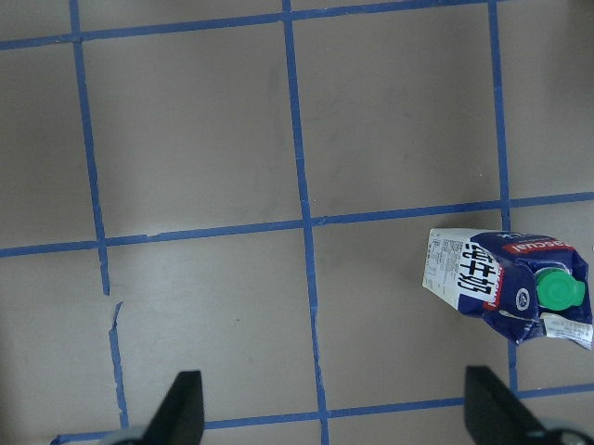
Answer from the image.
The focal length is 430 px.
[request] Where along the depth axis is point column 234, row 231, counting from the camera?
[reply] 511mm
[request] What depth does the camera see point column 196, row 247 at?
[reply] 512mm
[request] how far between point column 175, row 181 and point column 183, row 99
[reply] 94mm
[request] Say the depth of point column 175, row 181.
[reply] 505mm
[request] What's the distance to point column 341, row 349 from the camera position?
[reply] 525mm
